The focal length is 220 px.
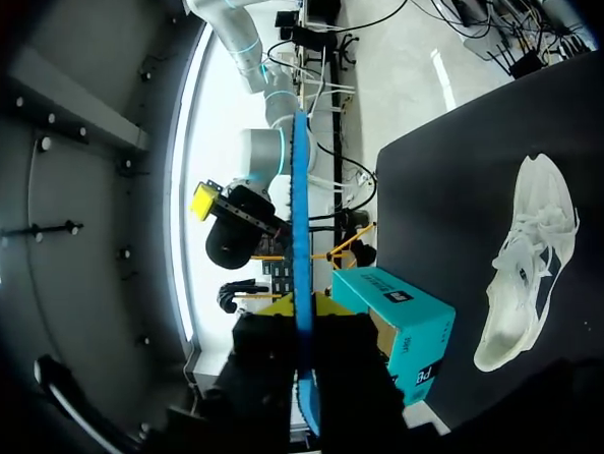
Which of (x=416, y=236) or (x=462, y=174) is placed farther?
(x=416, y=236)

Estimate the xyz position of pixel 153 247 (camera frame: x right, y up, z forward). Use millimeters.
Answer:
(-2260, -344, 2676)

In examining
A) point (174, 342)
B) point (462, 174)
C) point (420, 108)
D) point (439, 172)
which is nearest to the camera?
point (462, 174)

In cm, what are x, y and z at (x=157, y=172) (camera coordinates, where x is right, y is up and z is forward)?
(-217.1, 78.6, 259.7)

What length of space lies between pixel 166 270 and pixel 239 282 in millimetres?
1211

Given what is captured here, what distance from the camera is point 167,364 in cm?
270.0

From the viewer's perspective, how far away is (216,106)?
2.826 metres

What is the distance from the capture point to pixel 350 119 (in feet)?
9.009

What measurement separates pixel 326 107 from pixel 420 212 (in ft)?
10.729

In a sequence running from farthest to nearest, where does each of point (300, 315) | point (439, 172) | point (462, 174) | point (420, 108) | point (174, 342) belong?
point (174, 342) > point (420, 108) > point (439, 172) > point (462, 174) > point (300, 315)

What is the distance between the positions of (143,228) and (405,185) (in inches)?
134.09

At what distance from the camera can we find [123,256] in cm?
235.9

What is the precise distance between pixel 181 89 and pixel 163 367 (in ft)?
15.382

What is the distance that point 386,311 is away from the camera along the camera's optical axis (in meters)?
0.375

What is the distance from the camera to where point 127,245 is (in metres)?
2.481

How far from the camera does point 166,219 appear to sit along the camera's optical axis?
8.488 ft

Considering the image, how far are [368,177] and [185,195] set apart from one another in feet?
8.630

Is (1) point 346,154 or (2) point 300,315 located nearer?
(2) point 300,315

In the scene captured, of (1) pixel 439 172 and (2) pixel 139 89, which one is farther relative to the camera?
(2) pixel 139 89

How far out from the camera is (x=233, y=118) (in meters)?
2.887

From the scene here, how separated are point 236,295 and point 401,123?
8.647ft

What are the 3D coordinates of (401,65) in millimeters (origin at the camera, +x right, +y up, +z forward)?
(909, 1455, 1381)

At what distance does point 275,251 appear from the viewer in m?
2.789
